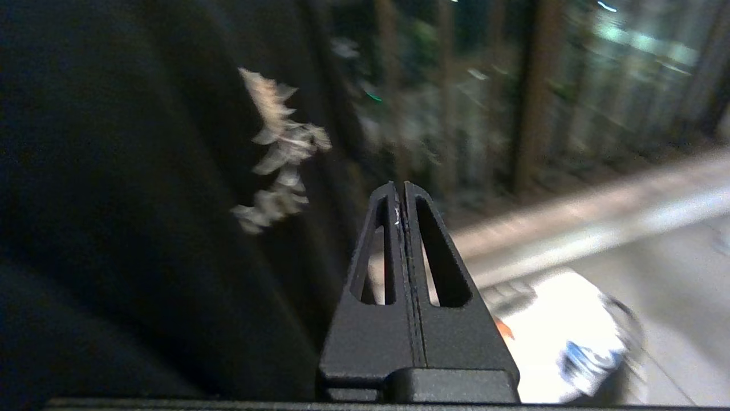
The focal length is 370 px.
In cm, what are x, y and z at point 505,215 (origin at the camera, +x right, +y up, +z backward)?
(47.0, -1.0, -122.7)

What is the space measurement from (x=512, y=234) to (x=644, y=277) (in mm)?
538

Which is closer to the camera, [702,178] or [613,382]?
[613,382]

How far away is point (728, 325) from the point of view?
112.5 cm

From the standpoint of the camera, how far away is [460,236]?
119.7 centimetres

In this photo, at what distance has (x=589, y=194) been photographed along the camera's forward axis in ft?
4.075

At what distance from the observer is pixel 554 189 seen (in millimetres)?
1237

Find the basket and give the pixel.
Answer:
(510,291)

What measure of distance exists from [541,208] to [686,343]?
1.873 ft

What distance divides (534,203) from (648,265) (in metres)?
0.501

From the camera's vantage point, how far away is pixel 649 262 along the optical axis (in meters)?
1.319

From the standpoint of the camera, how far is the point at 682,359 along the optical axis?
1074 millimetres

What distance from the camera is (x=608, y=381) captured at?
0.790 meters

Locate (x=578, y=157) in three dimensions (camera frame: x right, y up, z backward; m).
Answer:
(0.708, 0.180, -1.212)

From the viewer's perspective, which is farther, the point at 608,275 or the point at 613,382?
the point at 608,275

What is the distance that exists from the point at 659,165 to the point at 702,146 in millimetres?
176

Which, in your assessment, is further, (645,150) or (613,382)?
(645,150)

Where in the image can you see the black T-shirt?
(113, 200)

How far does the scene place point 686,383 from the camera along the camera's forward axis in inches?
40.50
